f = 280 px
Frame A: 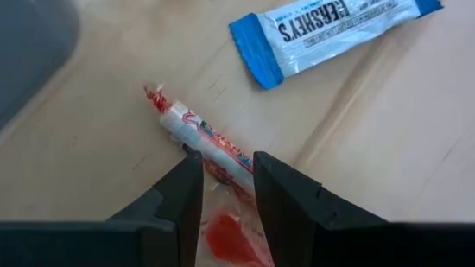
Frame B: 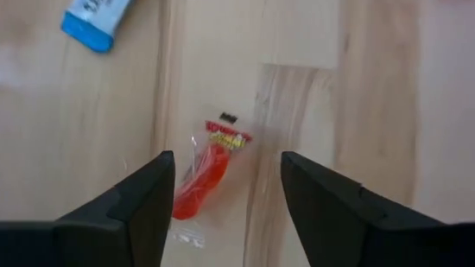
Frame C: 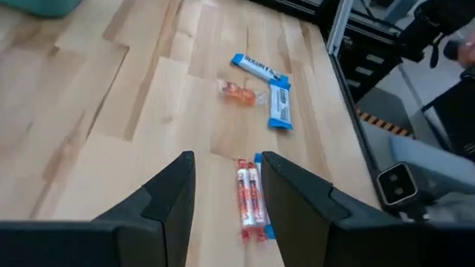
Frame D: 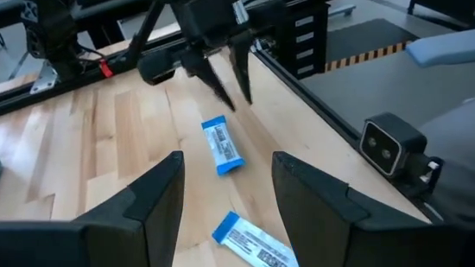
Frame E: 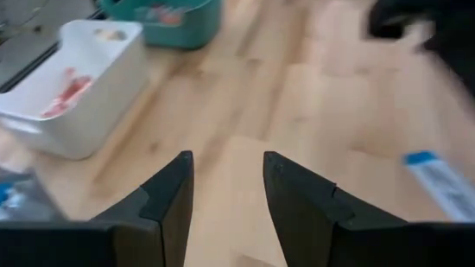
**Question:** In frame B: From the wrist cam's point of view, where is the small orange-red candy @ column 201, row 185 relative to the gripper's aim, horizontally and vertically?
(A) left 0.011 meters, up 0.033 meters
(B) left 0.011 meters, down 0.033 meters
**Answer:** B

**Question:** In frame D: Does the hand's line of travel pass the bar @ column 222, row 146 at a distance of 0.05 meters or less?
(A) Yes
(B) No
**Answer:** B

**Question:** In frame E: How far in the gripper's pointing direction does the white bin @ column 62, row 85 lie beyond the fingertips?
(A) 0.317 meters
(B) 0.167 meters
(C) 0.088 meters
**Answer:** A

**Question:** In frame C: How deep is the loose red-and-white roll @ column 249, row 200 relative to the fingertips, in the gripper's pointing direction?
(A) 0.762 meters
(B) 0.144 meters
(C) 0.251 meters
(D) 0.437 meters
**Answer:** B

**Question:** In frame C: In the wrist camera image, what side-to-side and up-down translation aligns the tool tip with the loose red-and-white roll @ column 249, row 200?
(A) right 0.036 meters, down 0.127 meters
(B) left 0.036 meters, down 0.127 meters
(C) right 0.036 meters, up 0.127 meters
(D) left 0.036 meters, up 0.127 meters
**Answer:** A

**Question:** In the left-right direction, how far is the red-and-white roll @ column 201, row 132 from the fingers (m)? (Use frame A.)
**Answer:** left 0.011 meters

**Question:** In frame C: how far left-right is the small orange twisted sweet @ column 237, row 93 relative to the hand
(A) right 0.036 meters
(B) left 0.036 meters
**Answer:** A

